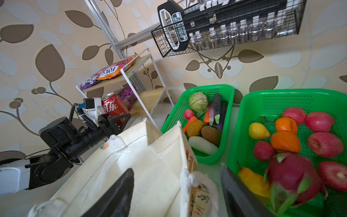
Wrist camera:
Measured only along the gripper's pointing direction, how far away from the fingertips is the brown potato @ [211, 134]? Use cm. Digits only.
29.2
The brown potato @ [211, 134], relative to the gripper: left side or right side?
right
